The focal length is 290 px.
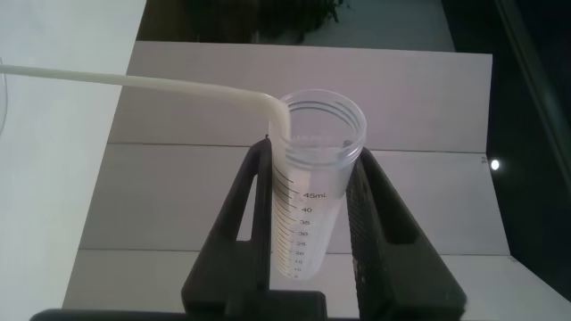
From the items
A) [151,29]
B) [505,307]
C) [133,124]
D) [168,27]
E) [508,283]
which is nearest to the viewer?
[505,307]

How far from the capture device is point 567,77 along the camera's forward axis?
262.6 centimetres

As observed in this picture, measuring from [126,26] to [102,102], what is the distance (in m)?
0.119

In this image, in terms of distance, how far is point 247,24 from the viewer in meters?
3.072

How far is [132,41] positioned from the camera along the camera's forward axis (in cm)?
39.4

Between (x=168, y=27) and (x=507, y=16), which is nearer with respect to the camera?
(x=168, y=27)

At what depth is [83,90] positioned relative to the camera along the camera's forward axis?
295 mm

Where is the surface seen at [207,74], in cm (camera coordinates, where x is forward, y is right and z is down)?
(113.3, -29.7, -35.0)

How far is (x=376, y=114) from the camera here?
1176 mm

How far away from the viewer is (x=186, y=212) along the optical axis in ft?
3.397

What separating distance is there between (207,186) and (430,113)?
0.942 m

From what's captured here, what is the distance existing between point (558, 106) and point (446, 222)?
238.6 centimetres

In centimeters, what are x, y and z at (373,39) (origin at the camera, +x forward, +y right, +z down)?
(342.9, 107.2, -147.7)

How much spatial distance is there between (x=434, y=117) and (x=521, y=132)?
226.8 centimetres

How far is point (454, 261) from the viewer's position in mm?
1013

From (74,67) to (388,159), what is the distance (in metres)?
1.079

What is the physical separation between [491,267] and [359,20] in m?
3.278

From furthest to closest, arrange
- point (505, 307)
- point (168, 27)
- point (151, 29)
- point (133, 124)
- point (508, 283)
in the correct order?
point (168, 27)
point (151, 29)
point (133, 124)
point (508, 283)
point (505, 307)

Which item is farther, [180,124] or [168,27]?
[168,27]

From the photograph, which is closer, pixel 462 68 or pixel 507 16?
pixel 462 68

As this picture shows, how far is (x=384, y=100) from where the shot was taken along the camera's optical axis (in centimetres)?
118.0

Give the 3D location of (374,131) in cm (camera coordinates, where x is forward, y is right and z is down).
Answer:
(117.3, 36.9, -13.0)

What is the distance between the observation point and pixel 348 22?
3482 millimetres
